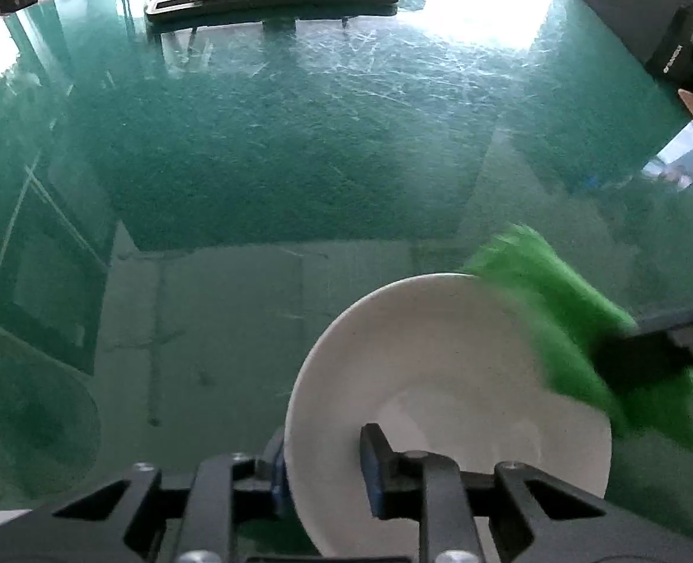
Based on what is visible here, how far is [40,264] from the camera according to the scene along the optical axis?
0.668ft

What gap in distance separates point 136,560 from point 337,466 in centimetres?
8.0

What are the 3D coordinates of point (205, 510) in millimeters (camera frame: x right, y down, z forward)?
(-26, 42, 70)

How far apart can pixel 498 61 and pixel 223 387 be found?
0.308m

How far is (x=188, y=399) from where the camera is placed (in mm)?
177

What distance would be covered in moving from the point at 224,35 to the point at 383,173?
192 mm

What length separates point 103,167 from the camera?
23.6 centimetres

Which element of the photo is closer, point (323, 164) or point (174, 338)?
point (174, 338)

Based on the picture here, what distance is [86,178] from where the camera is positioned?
9.13 inches

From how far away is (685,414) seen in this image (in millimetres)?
114

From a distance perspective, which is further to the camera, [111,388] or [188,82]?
[188,82]

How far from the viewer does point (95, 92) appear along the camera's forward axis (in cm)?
27.1

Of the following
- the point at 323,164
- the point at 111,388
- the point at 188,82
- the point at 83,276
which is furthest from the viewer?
the point at 188,82

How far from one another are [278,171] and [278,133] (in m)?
0.031

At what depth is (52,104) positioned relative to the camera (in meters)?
0.268

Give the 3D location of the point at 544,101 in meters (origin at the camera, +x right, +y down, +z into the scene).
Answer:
(0.147, -0.137, 0.284)

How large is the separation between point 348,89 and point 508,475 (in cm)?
25.3

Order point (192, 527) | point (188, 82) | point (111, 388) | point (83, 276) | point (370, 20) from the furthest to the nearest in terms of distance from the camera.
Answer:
point (370, 20) → point (188, 82) → point (83, 276) → point (111, 388) → point (192, 527)

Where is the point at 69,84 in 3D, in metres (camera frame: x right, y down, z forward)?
(-0.222, -0.170, 0.280)

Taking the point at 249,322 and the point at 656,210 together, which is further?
the point at 656,210

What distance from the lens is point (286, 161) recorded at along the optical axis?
0.239 meters

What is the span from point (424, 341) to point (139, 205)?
0.570 ft

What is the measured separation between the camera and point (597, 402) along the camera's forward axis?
5.06 inches
